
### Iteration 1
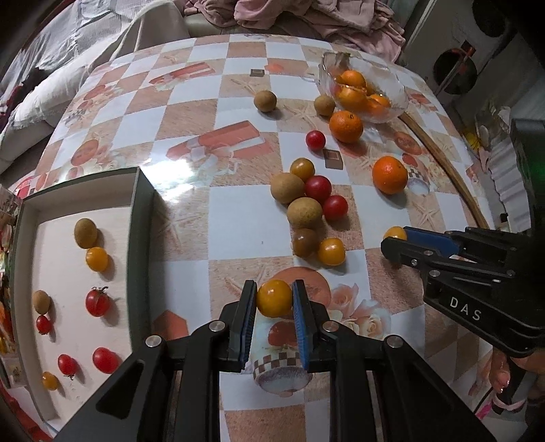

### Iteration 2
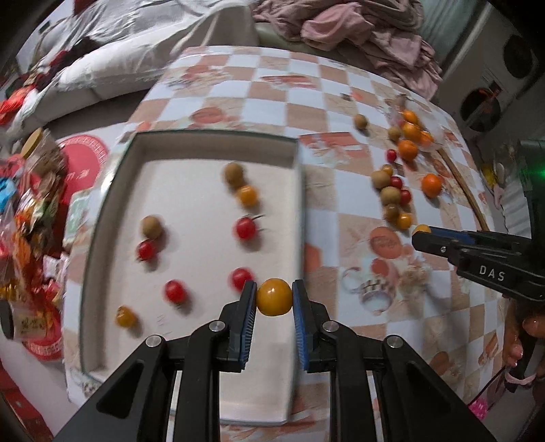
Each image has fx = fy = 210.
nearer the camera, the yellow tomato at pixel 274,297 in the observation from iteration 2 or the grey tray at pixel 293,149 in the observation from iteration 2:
the yellow tomato
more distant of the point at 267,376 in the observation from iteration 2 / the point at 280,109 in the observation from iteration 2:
the point at 280,109 in the observation from iteration 2
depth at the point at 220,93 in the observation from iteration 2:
28.3 centimeters
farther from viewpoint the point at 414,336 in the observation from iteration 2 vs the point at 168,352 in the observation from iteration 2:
the point at 414,336 in the observation from iteration 2
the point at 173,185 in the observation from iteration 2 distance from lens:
21.5 centimeters
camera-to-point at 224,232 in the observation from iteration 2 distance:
20.5 centimeters
